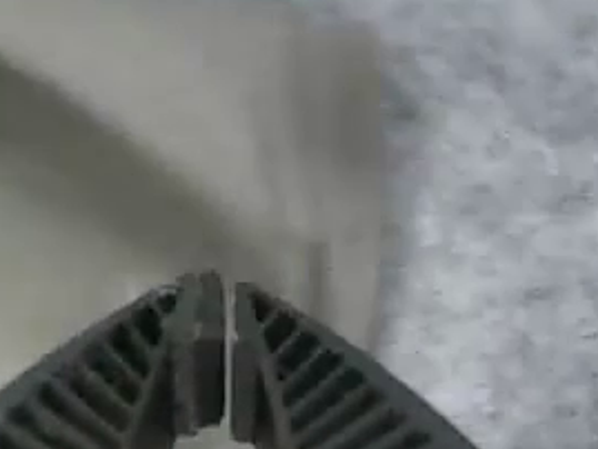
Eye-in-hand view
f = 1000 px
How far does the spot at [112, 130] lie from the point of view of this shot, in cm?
15.5 centimetres

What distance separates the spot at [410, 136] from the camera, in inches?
6.8 inches

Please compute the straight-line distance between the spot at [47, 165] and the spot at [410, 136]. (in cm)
6.1 centimetres

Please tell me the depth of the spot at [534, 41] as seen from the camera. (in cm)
16.8 centimetres

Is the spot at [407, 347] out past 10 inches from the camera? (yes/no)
no

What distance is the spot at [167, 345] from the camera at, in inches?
4.6 inches

